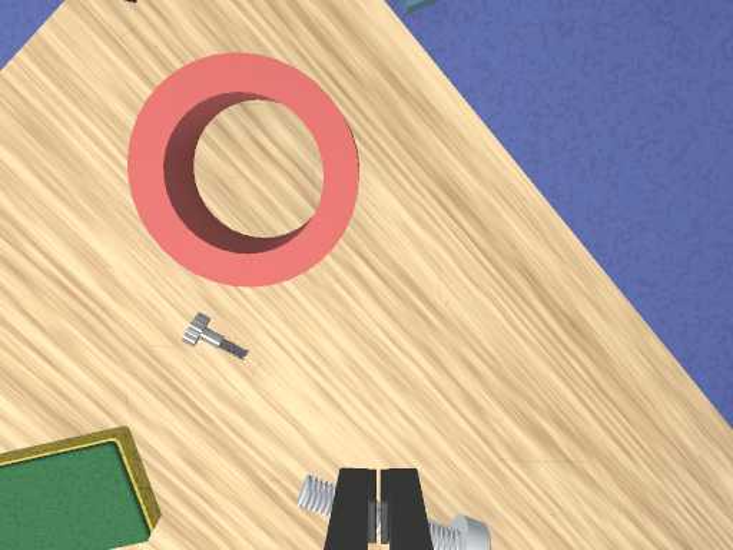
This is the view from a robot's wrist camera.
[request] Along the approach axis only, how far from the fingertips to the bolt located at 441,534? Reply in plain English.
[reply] Around 14.7 centimetres forward.
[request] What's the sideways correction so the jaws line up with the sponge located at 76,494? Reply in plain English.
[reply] Estimate: 17.9 centimetres to the left.
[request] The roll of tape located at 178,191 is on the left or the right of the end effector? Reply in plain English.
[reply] Should be left.
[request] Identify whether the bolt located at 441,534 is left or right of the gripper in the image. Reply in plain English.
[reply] Going by the photo, right.
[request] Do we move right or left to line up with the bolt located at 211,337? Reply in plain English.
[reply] The bolt located at 211,337? left.
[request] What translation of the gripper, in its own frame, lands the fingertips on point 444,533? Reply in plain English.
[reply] The fingertips need to go 4.2 centimetres to the right, 13.8 centimetres down and 15.0 centimetres forward.
